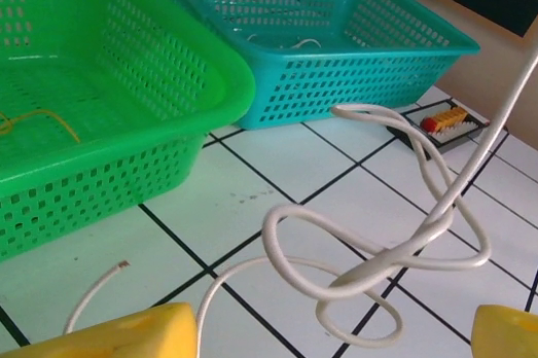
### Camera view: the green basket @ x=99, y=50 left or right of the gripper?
For the green basket @ x=99, y=50, it's left.

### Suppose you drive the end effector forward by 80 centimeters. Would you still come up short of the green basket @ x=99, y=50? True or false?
false

